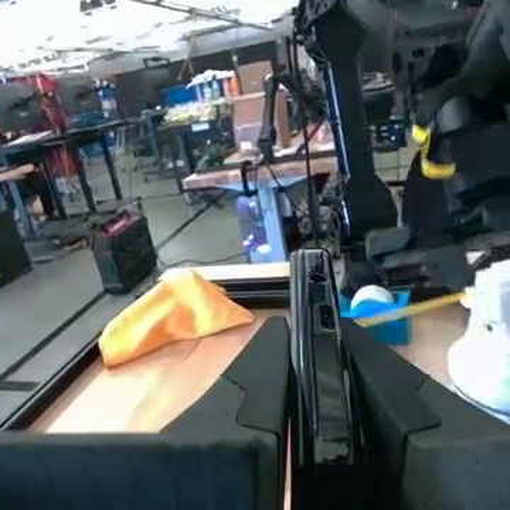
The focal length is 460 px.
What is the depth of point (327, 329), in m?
0.090
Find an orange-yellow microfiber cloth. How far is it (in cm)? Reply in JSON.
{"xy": [186, 310], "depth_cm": 66.5}
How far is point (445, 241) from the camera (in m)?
0.317
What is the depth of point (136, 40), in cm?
462.2
